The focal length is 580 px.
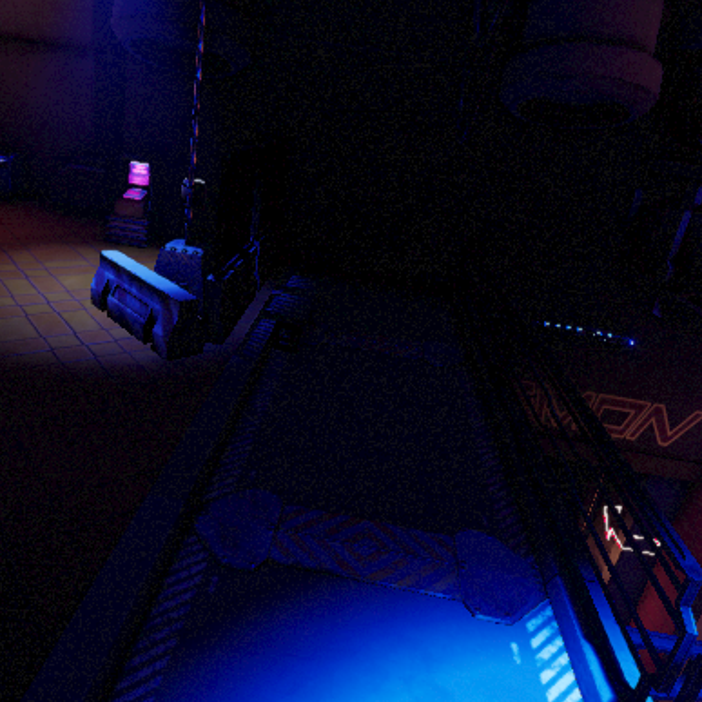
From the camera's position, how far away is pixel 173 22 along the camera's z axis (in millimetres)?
9253

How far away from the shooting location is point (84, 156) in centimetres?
1451

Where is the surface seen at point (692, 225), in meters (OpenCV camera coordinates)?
(6.35, -2.40, 11.35)

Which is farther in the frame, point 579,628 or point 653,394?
point 653,394

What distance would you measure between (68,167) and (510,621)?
562 inches

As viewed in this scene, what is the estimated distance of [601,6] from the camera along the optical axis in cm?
936

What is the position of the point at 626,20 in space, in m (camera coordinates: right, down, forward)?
(4.40, -5.35, 9.41)

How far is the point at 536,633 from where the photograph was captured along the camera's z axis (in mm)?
4977

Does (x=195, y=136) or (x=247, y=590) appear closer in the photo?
(x=247, y=590)

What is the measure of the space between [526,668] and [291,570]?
1.95 m

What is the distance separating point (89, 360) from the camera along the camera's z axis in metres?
7.56

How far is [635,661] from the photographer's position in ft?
14.1

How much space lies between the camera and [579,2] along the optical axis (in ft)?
31.0

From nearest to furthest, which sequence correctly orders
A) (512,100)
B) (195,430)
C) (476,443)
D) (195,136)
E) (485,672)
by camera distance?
(485,672)
(195,430)
(476,443)
(195,136)
(512,100)

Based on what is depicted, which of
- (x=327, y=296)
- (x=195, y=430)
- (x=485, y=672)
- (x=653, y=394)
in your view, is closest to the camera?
(x=485, y=672)

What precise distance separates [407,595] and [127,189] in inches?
438

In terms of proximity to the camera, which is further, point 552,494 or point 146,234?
point 146,234

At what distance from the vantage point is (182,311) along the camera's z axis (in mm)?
7745

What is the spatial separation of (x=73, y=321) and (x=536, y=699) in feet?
24.7

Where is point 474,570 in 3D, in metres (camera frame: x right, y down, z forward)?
(1.07, 1.95, 5.45)

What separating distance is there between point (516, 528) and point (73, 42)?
15755mm

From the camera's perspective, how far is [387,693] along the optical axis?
13.9 ft

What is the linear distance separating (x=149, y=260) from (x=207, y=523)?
318 inches
